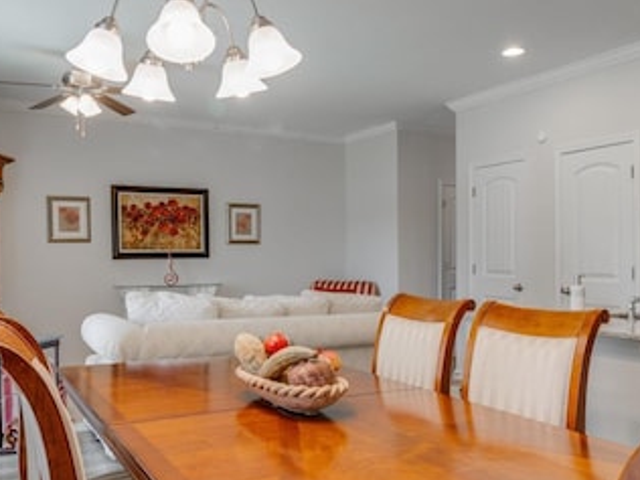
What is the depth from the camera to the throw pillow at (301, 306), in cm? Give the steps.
Edge pixels: (280, 305), (328, 303)
Physical span across the view: about 30.9 cm
Span in the image = sqrt((328 - 280)^2 + (305 - 303)^2) = 48 px
Focal length: about 620 px
Distance = focal length * physical span / span in the image = 620 * 30.9 / 48 = 399.1 cm
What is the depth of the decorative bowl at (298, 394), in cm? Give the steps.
Edge pixels: (236, 378), (349, 386)
Physical span across the view: about 29.8 cm
Span in the image = sqrt((349 - 236)^2 + (386 - 378)^2) = 113 px
Distance = focal length * physical span / span in the image = 620 * 29.8 / 113 = 163.5 cm
